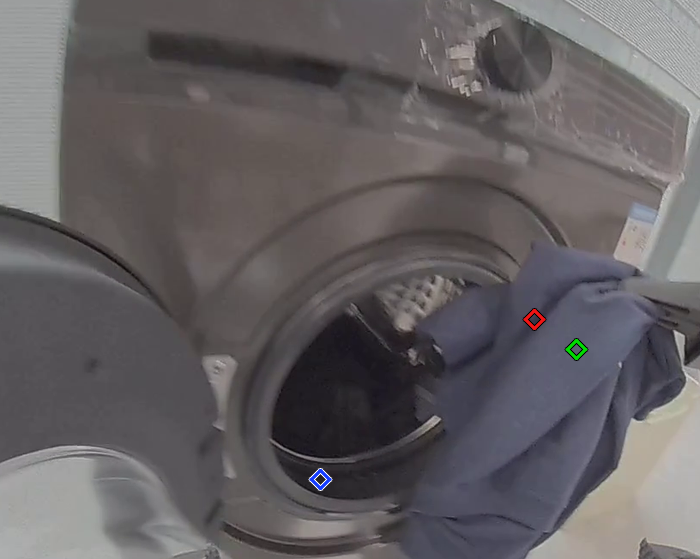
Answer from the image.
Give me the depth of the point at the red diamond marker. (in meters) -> roughly 0.306 m
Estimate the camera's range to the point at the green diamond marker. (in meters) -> roughly 0.273 m
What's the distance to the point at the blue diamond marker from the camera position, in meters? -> roughly 0.485 m
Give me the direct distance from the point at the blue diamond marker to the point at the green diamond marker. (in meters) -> roughly 0.339 m
